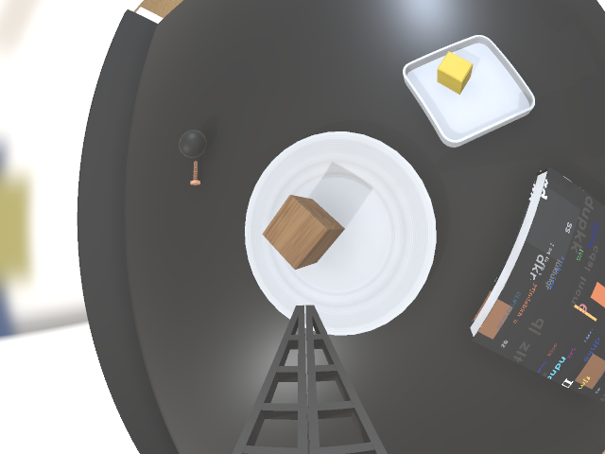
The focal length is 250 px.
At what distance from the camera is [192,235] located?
13.37 inches

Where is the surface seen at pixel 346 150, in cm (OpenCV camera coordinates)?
(4.0, -6.9, 21.6)

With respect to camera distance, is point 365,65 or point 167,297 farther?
point 167,297

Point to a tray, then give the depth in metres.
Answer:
(477, 97), 0.164 metres

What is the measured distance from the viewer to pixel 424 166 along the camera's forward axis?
19.6 centimetres

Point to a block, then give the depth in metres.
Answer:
[302,231], 0.199 metres

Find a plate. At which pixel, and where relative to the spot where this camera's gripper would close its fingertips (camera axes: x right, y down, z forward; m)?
(369,242), offset (0.059, -0.031, 0.089)

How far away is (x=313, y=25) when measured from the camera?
243 mm

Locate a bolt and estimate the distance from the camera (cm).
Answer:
(196,175), 32.4 cm

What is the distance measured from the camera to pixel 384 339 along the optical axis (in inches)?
8.40

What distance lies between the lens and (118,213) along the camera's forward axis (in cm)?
46.6

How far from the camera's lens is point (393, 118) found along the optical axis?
8.15 inches

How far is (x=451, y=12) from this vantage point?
0.164 meters

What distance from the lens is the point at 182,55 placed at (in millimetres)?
378

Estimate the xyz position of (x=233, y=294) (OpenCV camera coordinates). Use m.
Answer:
(-0.088, 0.087, 0.301)

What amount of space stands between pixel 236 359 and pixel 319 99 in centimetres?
34.8

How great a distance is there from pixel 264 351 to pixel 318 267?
0.138 m

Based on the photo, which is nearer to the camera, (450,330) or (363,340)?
(450,330)

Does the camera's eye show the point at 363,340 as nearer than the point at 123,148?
Yes

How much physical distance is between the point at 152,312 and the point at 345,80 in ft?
1.686

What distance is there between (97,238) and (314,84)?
0.529 meters
